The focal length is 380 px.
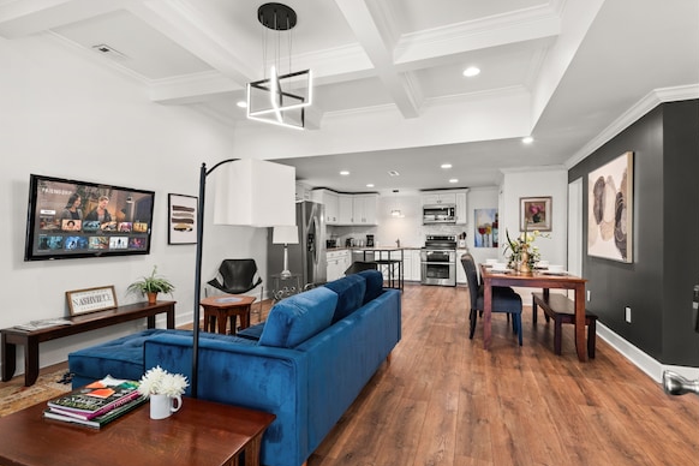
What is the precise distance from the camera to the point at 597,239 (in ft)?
14.8

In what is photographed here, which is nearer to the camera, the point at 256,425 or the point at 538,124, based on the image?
the point at 256,425

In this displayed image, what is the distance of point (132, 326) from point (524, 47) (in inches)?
180

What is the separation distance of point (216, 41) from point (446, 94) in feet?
8.38

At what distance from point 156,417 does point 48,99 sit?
10.3 ft

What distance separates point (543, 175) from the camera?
6.20 meters

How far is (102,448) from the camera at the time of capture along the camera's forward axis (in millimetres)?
1242

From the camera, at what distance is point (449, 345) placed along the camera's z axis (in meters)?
4.01

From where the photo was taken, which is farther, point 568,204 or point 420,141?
point 568,204

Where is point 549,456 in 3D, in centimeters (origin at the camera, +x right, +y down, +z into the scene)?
(103, 116, 202)

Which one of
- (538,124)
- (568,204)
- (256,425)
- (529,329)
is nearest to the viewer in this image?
(256,425)

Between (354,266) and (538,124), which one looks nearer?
(538,124)

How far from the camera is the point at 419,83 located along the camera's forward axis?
4.09 meters

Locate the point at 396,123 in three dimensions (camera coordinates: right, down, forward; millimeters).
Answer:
(597, -1395, 4854)

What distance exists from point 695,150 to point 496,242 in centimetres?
571

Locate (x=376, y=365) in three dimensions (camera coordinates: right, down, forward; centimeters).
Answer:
(19, 96, 280)

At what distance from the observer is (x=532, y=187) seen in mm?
6251

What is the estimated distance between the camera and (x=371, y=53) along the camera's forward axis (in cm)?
299

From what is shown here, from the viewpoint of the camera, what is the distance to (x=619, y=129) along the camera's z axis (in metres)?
3.91

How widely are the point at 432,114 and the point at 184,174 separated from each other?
123 inches

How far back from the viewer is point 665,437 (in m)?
2.24

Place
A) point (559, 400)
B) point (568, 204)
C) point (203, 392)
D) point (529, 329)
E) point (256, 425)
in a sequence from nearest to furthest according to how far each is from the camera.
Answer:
1. point (256, 425)
2. point (203, 392)
3. point (559, 400)
4. point (529, 329)
5. point (568, 204)

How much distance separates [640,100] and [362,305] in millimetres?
2892
